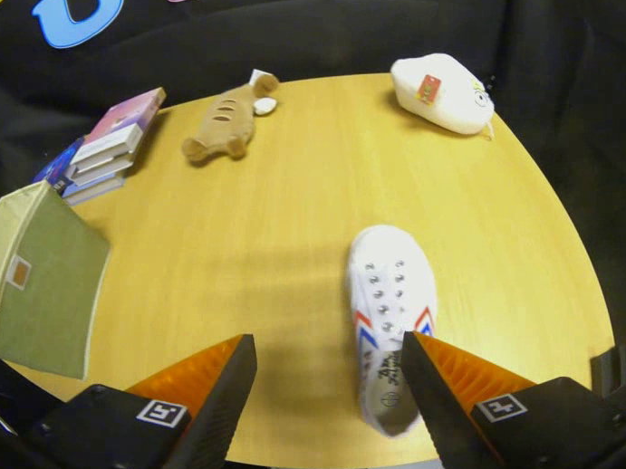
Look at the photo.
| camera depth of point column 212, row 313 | 33.2cm |
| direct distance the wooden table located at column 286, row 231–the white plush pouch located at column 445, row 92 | 32.5cm |
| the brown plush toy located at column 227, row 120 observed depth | 46.3cm |
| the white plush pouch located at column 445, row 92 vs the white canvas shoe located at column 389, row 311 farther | the white plush pouch |
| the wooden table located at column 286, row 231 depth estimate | 37.8cm |
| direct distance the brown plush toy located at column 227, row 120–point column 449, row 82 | 36.8cm |
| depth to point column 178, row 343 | 31.2cm |
